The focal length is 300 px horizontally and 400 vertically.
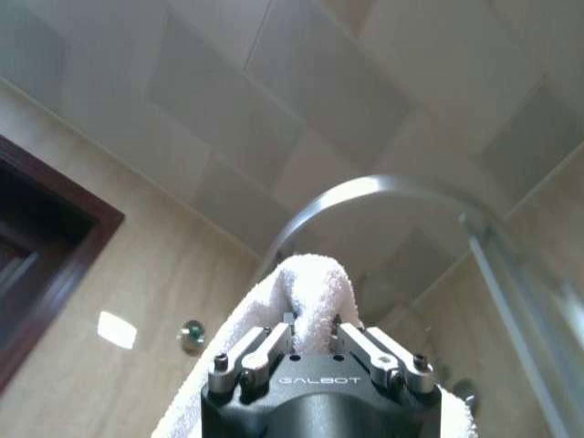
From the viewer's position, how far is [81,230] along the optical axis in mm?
1214

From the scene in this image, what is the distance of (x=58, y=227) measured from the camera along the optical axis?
120.2 cm

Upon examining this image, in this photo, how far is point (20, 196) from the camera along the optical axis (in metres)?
1.16

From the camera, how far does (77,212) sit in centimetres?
119.9

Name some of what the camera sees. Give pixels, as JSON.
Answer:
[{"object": "towel", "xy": [315, 296]}]

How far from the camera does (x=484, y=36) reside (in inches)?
41.34
